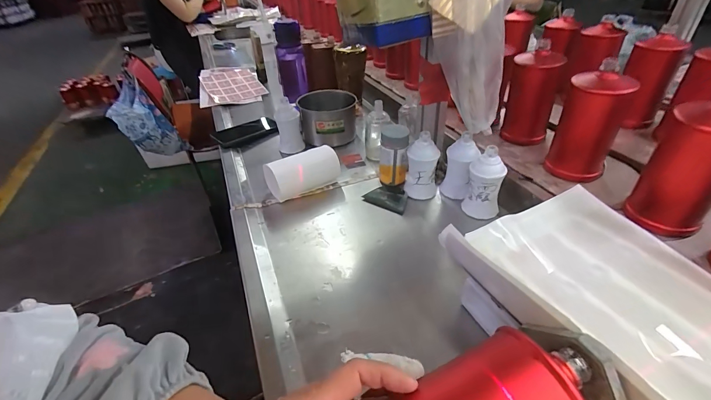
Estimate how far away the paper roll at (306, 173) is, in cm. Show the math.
Opposite edges: (266, 183), (339, 159)
True size ≈ 14.8 cm
Apparent size = sqrt((339 - 266)^2 + (183 - 159)^2) = 77 px
Focal length ≈ 330 px
Distance from the camera = focal length * true size / apparent size = 330 * 14.8 / 77 = 63.4 cm
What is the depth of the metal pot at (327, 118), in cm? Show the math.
Opposite edges: (296, 105), (357, 105)
True size ≈ 14.5 cm
Apparent size = 357 - 296 = 61 px
Distance from the camera = focal length * true size / apparent size = 330 * 14.5 / 61 = 78.4 cm
